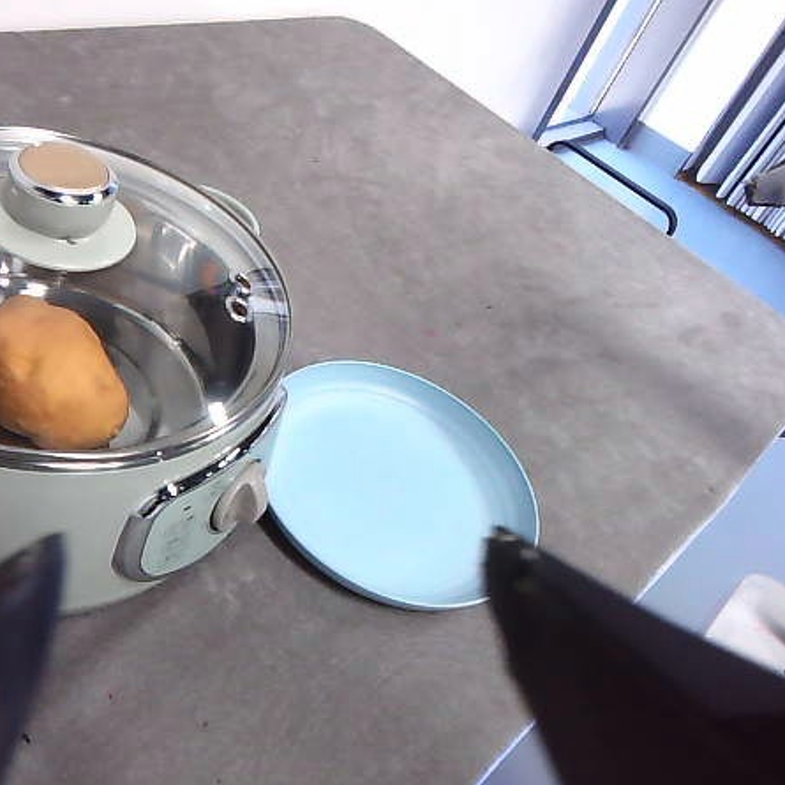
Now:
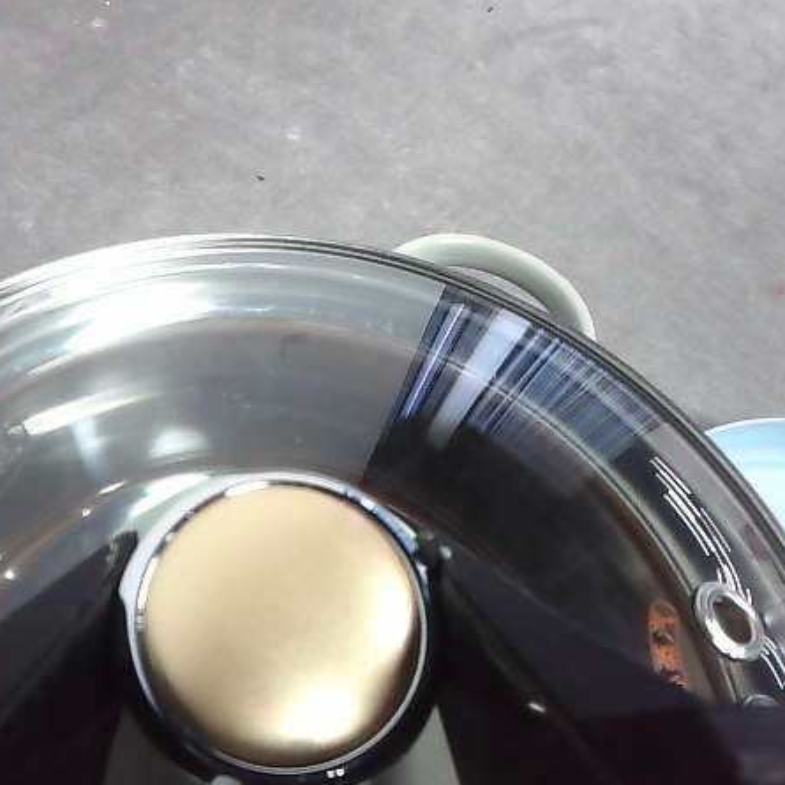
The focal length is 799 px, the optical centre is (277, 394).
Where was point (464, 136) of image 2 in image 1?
[274, 215]
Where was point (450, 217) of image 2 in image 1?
hidden
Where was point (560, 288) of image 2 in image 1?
[249, 218]
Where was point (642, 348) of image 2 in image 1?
[338, 335]
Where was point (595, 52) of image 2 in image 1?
[371, 198]
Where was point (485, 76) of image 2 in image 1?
[298, 191]
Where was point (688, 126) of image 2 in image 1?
[412, 246]
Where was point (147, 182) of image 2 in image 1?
hidden
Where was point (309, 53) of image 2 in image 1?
[193, 150]
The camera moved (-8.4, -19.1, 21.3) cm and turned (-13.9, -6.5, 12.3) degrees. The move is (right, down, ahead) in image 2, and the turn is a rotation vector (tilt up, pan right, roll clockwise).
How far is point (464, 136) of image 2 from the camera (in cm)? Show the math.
Match in image 1: (274, 215)
Lens distortion: small
Without the rotation = (274, 215) rotated by (13.9, 6.5, -12.3) degrees = (305, -9)
Disparity in x = 305 - 464 = -159 px
Pixels from centre = 305 - 277 = 28 px
Depth = (focal length * move right - pixels from centre * move ahead) / disparity = (799 * (-8.4) - 28 * 21.3) / (-159) = (-6711.6 - 596.4) / (-159) = -7308 / (-159) = 46.0 cm
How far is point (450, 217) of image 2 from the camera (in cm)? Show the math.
Match in image 1: hidden, so can't triangulate
Depth by eye: about 42.2 cm
